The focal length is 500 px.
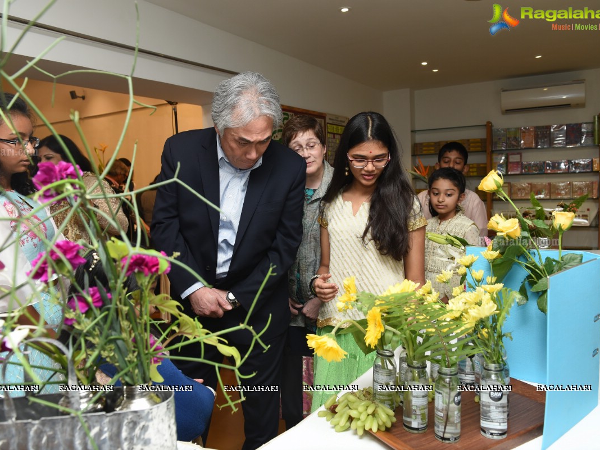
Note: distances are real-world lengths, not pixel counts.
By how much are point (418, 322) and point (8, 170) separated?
1292 millimetres

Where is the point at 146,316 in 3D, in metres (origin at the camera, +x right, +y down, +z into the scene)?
(-0.20, 0.12, 0.64)

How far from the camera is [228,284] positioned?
182 centimetres

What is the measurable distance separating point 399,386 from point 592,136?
6.73m

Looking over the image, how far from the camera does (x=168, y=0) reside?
3.68 metres

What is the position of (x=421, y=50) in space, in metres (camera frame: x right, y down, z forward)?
(1.30, -1.87, 5.43)

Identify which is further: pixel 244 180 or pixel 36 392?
pixel 244 180

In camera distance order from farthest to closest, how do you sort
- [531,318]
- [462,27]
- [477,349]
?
[462,27] > [531,318] > [477,349]

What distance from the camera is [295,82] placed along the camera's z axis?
558 cm

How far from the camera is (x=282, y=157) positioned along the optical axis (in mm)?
1904

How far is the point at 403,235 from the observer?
1798 mm

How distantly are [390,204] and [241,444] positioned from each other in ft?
5.04

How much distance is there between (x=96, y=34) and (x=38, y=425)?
3.30 m

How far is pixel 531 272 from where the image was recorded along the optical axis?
1.25 meters

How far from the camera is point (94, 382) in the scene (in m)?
0.67

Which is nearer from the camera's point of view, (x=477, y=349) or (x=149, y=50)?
(x=477, y=349)

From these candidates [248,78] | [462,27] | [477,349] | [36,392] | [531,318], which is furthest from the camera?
[462,27]

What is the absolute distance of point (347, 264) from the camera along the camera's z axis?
186 cm

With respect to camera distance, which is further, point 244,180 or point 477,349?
point 244,180

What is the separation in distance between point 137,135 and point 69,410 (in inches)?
251

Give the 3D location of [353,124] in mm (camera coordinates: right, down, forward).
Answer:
(198, -372, 1865)

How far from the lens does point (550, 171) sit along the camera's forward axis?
22.3ft

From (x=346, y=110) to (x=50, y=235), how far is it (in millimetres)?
5549
